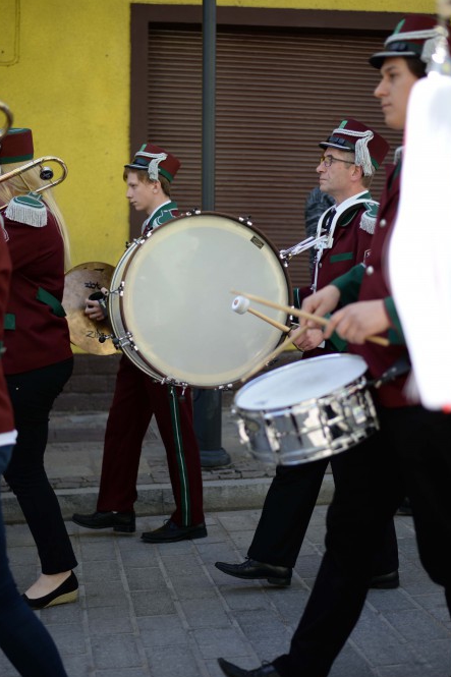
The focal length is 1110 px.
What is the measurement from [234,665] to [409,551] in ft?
6.27

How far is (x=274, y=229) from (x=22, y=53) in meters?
2.46

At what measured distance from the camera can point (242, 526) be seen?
18.9ft

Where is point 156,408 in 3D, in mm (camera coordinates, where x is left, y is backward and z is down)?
(338, -5402, 343)

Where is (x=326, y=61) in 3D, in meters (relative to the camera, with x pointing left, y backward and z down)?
(-0.83, -9.17, -2.29)

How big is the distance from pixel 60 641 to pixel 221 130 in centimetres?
577

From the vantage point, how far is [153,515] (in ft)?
19.9

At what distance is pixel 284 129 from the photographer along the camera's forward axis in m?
9.20

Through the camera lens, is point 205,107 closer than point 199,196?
Yes

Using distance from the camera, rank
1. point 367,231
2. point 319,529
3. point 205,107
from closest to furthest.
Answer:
1. point 367,231
2. point 319,529
3. point 205,107

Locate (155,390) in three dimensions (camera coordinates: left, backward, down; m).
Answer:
(0.34, -5.36, 0.25)

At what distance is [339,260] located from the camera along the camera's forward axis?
455cm

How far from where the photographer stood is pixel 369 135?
4.96 metres

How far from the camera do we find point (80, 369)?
28.9 feet

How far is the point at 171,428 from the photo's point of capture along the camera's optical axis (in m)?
5.37

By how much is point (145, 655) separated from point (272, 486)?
1.02 meters

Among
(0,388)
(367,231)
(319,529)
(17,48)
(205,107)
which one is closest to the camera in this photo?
(0,388)

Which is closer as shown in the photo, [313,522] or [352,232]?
[352,232]

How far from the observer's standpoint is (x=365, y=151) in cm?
491

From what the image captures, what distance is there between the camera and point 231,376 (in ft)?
15.8

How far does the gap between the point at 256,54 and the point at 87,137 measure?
1545 millimetres

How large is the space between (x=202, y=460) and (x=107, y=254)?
2.79 m

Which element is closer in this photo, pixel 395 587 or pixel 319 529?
pixel 395 587
